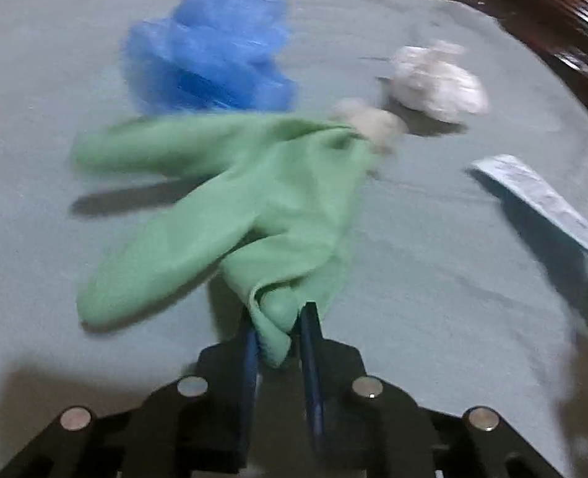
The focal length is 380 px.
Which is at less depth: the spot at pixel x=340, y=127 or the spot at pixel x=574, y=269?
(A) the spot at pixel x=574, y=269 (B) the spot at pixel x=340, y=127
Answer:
(B) the spot at pixel x=340, y=127
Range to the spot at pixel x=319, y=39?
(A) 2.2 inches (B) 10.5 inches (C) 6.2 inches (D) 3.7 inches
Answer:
(B) 10.5 inches
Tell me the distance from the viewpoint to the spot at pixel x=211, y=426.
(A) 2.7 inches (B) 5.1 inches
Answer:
(A) 2.7 inches
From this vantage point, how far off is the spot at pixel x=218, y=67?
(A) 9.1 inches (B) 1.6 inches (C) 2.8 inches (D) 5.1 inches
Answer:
(D) 5.1 inches
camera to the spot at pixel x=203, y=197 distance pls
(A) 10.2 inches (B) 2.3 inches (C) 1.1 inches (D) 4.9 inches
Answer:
(D) 4.9 inches
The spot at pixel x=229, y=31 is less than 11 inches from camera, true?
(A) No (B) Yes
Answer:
(B) Yes
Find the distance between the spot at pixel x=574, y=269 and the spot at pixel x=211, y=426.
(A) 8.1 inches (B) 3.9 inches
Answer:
(A) 8.1 inches
